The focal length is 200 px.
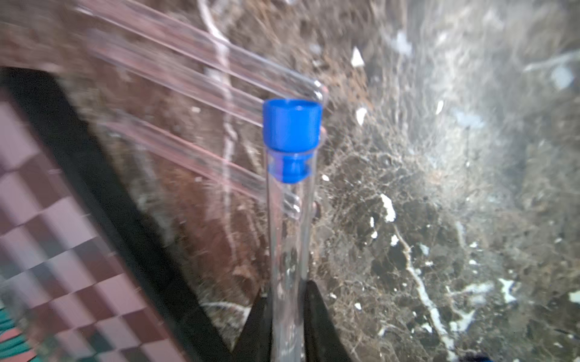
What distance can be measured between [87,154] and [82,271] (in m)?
0.087

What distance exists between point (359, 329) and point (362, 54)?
0.608 feet

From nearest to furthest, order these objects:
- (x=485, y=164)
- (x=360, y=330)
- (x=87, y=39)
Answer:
(x=485, y=164) < (x=87, y=39) < (x=360, y=330)

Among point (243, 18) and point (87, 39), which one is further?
point (87, 39)

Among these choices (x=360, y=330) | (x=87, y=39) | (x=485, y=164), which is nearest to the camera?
(x=485, y=164)

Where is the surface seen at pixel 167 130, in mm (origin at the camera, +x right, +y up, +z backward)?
(-83, 30, -143)

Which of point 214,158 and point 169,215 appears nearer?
point 214,158

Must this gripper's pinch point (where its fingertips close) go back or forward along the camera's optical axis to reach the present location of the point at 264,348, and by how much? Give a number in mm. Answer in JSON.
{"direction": "back", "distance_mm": 29}

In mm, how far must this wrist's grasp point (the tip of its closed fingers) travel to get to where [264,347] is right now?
30

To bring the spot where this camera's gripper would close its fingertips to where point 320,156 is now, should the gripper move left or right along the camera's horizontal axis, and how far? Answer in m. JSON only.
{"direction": "right", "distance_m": 0.023}

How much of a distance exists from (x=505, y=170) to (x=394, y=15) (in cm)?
10.0

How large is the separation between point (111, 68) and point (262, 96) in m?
0.107

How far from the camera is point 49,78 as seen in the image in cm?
14.3

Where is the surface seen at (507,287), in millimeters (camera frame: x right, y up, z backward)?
(144, -68, -131)

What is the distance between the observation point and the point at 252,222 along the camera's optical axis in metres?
0.153

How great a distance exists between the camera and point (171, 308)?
0.532 feet

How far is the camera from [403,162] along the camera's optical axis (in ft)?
0.397

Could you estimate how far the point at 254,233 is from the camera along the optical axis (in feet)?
0.509

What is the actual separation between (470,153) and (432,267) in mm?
74

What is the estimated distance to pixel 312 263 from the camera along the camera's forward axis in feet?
0.502

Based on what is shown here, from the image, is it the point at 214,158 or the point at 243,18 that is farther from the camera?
the point at 214,158

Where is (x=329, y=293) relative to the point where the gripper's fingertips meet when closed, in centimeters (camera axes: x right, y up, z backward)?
(3.4, -3.6, -6.3)

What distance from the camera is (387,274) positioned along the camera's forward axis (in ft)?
0.474

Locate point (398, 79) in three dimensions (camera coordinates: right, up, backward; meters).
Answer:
(0.062, 0.049, -0.110)

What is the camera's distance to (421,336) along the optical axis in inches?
6.06

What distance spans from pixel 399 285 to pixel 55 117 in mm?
263

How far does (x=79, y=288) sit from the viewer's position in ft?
0.547
